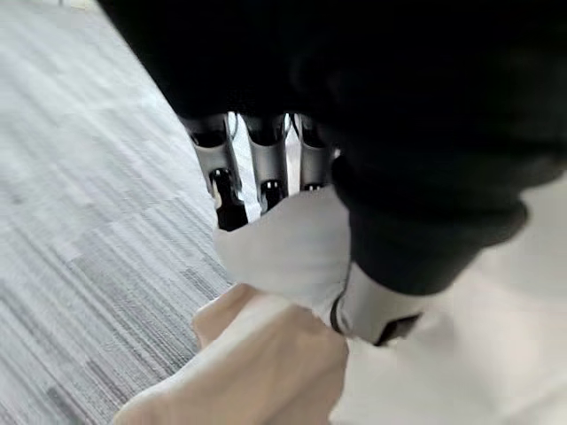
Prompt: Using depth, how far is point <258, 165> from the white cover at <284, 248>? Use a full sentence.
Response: In the real scene, point <258, 165> and the white cover at <284, 248> are separated by 5.3 centimeters, point to point.

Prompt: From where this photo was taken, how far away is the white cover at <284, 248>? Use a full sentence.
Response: The camera is separated from the white cover at <284, 248> by 12.3 centimeters.

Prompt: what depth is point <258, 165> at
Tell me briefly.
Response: Along the camera's viewing axis, point <258, 165> is 14.8 centimeters out.

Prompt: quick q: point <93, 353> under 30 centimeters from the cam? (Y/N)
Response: N.

